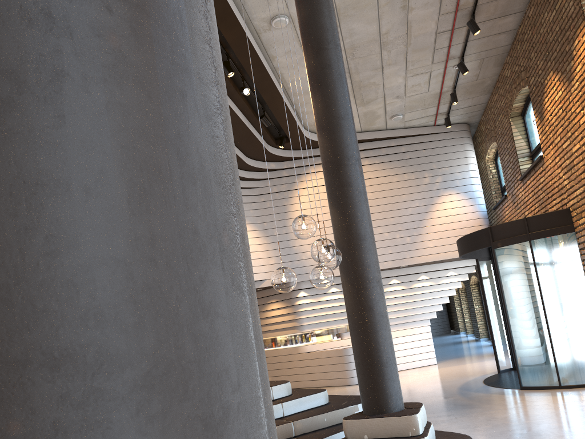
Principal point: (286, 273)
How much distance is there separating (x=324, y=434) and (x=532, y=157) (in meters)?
7.69

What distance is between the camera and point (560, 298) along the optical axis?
312 inches

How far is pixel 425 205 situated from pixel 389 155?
5.18 feet

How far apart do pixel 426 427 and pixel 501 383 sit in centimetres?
550

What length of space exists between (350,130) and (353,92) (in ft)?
20.2

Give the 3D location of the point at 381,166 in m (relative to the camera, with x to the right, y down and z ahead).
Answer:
(2.42, -2.74, 12.87)

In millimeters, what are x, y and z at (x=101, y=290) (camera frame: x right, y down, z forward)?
(-92, 8, 251)

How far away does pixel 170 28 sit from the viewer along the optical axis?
321 millimetres

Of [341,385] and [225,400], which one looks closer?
[225,400]

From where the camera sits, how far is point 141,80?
11.5 inches

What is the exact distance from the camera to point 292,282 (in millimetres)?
3167

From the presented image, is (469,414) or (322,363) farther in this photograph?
(322,363)

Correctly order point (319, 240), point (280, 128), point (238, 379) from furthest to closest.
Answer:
point (280, 128), point (319, 240), point (238, 379)

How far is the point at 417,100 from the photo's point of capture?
442 inches

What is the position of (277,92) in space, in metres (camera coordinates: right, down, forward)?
(-0.16, -3.39, 9.40)

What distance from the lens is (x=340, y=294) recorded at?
13147 millimetres

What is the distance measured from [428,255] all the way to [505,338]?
2855 mm

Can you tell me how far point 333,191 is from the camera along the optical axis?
15.4 feet

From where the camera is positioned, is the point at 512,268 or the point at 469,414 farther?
the point at 512,268

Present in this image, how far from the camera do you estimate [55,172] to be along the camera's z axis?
9.8 inches

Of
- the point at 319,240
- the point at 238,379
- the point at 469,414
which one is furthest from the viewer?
the point at 469,414

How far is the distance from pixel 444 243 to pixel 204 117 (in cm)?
1298

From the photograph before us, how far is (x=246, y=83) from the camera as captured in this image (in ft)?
30.1
